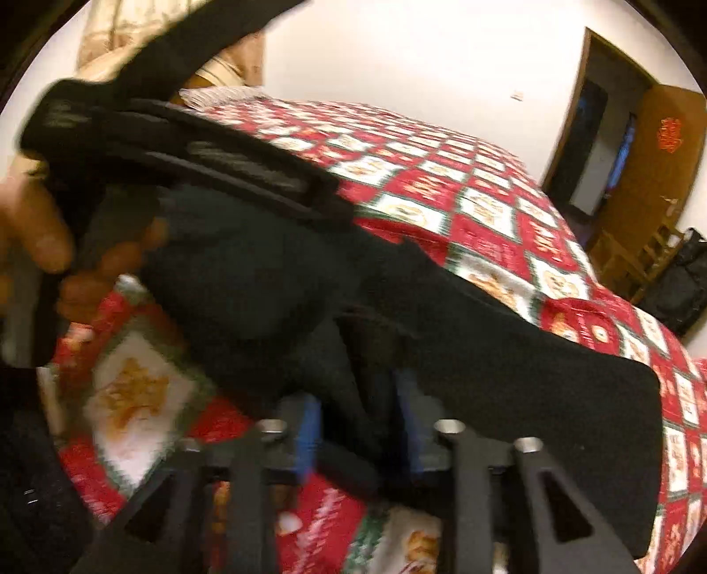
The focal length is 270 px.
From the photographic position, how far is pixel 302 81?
1752mm

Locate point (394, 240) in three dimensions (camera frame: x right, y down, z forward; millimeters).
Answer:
(34, -56, 235)

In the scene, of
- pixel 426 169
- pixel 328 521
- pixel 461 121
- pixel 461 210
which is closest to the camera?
pixel 328 521

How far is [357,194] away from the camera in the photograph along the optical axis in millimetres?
304

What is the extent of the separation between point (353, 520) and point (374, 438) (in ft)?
0.140

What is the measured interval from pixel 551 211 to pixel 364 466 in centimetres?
60.4

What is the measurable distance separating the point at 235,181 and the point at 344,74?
8.049ft

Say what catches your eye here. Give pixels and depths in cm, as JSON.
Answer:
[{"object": "pants", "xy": [507, 353], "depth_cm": 14.2}, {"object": "quilt", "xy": [442, 194], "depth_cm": 34.5}]

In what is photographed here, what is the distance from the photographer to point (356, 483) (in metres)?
0.094

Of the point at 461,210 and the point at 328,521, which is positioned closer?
the point at 328,521

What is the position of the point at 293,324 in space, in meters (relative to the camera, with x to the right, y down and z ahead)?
(-0.034, 0.011, 0.146)

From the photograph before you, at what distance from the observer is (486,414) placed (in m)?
0.120

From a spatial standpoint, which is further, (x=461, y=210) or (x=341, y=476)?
(x=461, y=210)

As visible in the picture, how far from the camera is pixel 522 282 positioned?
0.670ft

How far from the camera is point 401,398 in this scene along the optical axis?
0.090m

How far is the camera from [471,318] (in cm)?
15.1

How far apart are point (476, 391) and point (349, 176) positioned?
1.060ft

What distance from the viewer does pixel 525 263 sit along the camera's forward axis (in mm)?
252
